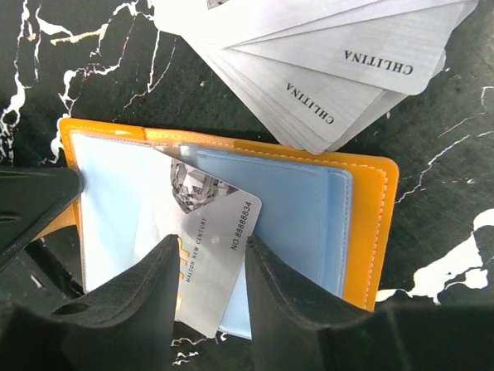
Q1. Moving left or right — which one takes the gripper away from the card holder at (302, 191)?
A) left B) right
A1. A

Q2. which direction does the card holder at (302, 191) need to be dragged to reach the white printed VIP card at (194, 207), right or left?
A) right B) left
A2. B

